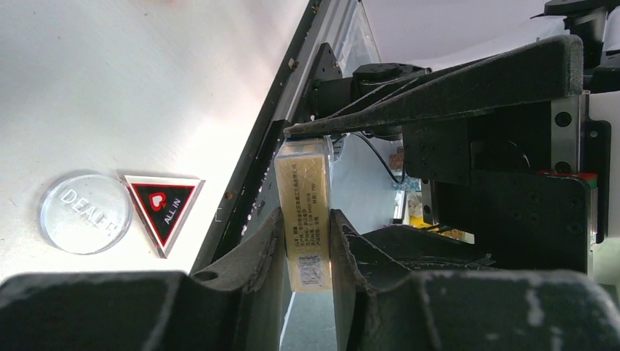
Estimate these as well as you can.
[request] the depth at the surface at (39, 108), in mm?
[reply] 175 mm
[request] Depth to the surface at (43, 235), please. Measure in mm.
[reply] 176 mm
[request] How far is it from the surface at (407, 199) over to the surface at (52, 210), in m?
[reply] 0.819 m
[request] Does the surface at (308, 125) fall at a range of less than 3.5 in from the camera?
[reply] no
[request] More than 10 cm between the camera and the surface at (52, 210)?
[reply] yes
